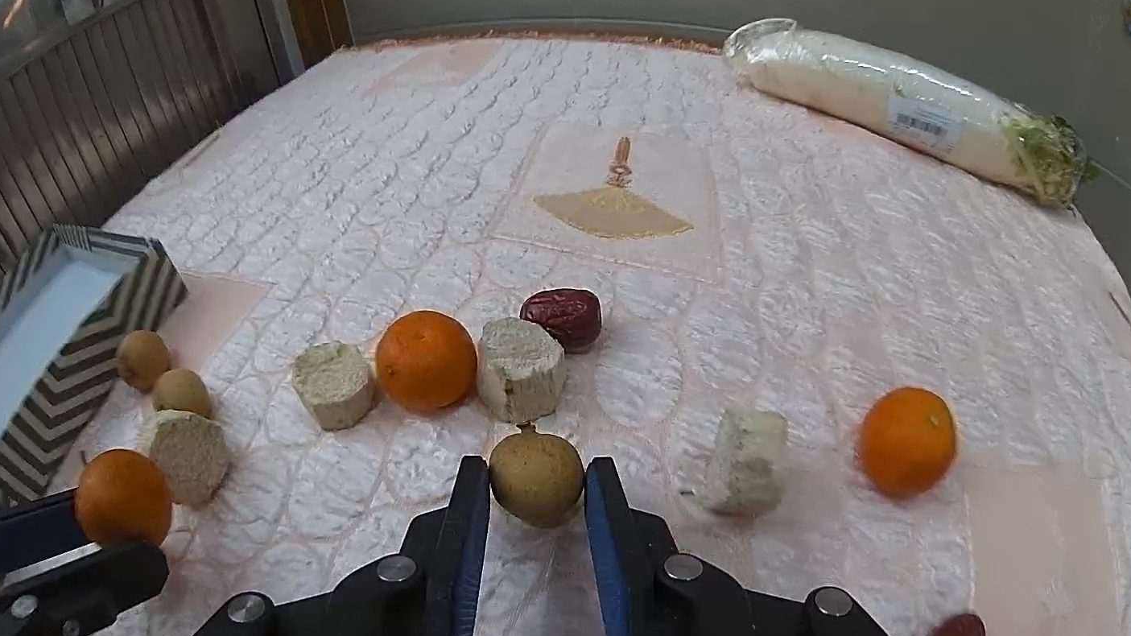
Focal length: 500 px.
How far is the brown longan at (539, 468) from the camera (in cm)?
12.6
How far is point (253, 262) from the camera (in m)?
0.23
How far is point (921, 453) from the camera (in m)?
0.11
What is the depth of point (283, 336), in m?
0.19
